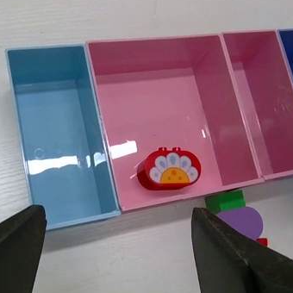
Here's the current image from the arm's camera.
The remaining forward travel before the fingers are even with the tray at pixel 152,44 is 24.8 centimeters.
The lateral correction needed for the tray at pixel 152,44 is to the right.
